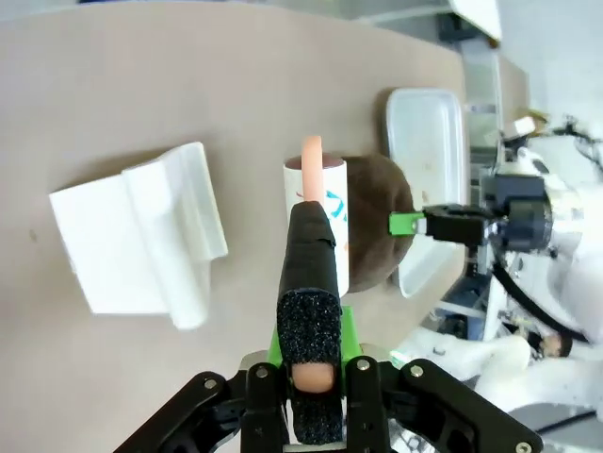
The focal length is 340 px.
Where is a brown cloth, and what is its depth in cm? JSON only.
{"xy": [377, 222], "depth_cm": 34.5}
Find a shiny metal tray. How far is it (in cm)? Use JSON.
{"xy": [429, 124], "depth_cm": 62.7}
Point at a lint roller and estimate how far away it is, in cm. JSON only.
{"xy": [317, 220], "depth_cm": 14.4}
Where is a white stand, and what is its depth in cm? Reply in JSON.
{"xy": [142, 235], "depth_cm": 18.5}
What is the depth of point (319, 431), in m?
0.109
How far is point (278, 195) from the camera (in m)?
0.372
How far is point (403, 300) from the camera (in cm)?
66.1
